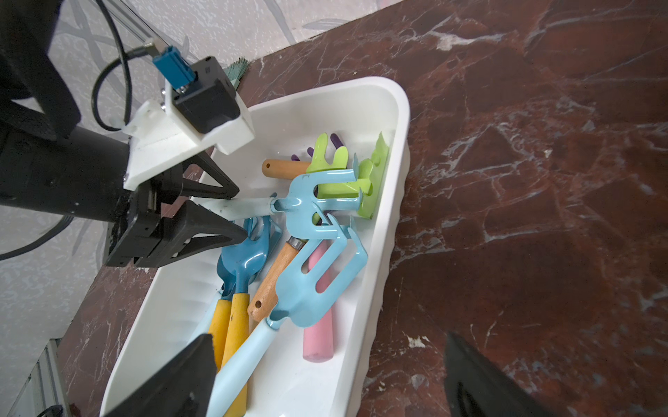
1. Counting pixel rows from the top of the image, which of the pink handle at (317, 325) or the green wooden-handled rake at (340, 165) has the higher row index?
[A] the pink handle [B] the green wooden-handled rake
[A]
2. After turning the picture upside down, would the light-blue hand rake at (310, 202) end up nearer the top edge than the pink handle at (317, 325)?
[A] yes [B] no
[B]
